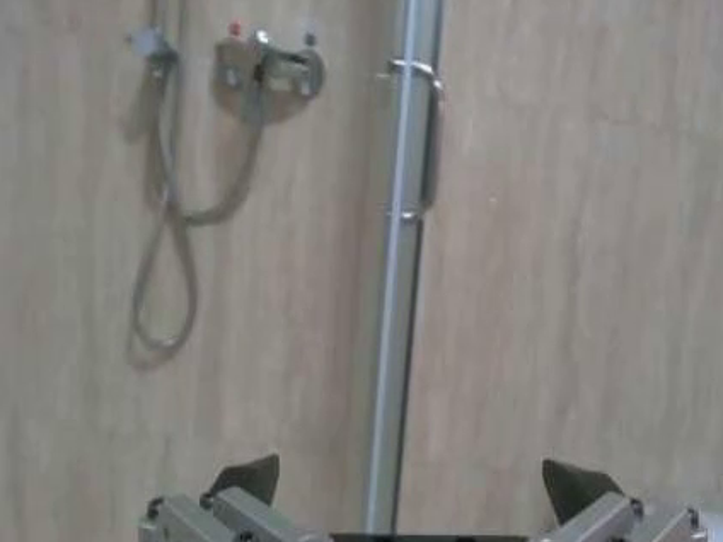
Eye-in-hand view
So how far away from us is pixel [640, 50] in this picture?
1.138 m
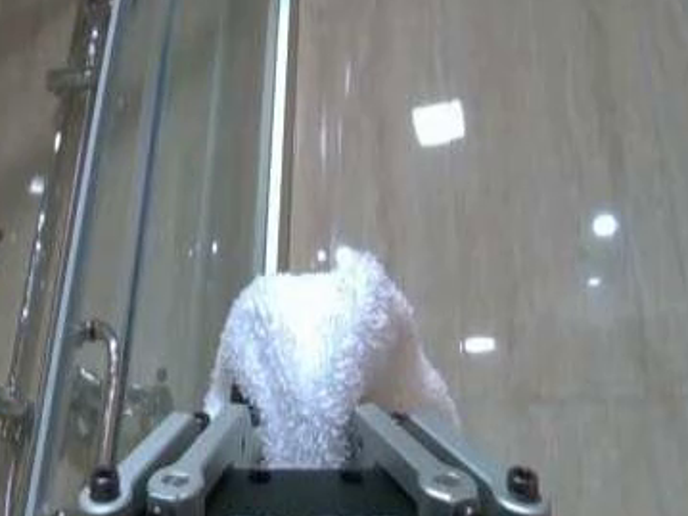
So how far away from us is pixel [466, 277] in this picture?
1.008 m
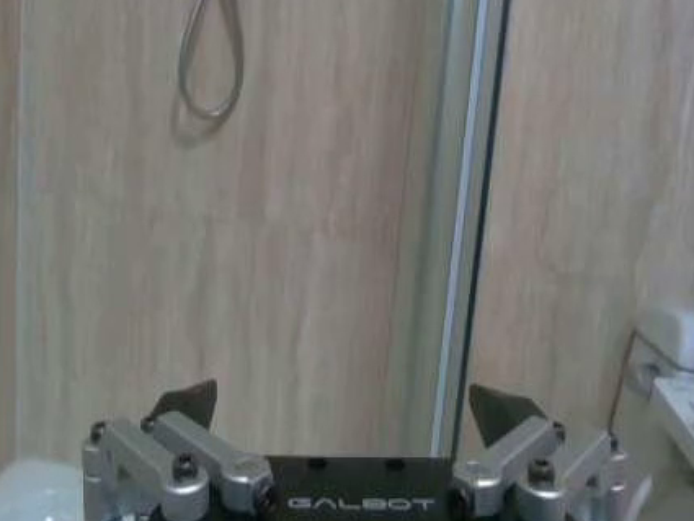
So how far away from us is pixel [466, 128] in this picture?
0.615 m
